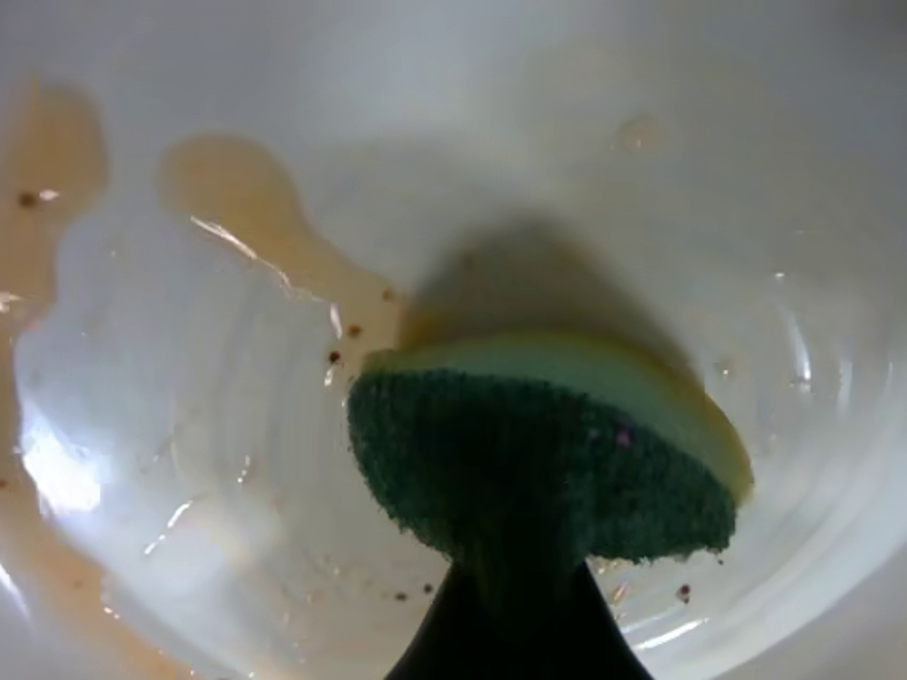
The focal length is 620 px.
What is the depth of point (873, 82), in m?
0.074
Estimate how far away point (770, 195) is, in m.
0.079
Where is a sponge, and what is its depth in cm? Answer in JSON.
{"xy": [547, 454], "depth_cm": 7.6}
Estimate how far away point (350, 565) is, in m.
0.094
